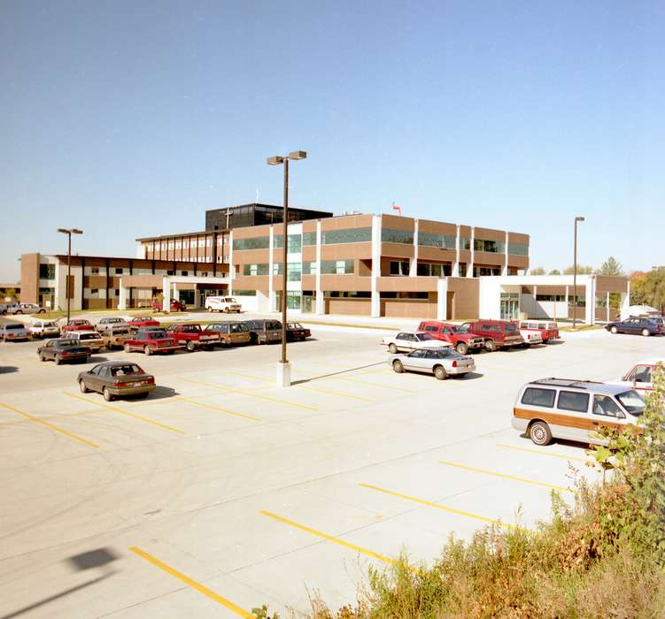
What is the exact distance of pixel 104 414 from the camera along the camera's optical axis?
19.9 metres

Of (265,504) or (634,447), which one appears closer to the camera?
(634,447)

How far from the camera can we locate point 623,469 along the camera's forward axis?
7.73 metres

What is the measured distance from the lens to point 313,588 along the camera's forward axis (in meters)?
7.85

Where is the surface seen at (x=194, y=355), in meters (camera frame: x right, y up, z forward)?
(-8.54, -2.87, 36.53)

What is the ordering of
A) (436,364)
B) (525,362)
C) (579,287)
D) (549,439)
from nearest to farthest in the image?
(549,439) → (436,364) → (525,362) → (579,287)

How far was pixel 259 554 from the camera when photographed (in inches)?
350

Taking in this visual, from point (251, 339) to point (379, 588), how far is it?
35.6 metres

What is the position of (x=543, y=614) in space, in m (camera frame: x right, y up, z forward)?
(2.18, -3.15, 6.11)

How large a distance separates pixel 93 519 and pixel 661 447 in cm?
919

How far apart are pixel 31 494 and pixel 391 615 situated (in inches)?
341

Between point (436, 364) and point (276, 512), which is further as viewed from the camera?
point (436, 364)

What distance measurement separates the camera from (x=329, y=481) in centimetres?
1257

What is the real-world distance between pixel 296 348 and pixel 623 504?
32.4 meters

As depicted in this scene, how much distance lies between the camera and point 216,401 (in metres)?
22.2

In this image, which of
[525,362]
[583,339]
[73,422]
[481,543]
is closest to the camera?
[481,543]

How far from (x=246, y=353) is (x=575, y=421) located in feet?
82.6

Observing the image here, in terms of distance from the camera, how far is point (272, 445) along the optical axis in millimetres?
15664

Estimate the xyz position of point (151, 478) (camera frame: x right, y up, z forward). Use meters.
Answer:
(-3.93, -3.69, 12.86)

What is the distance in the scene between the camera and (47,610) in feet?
24.1

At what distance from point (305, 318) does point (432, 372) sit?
149ft

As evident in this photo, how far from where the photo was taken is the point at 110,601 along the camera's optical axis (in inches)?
297

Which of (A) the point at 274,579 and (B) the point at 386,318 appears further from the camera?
(B) the point at 386,318
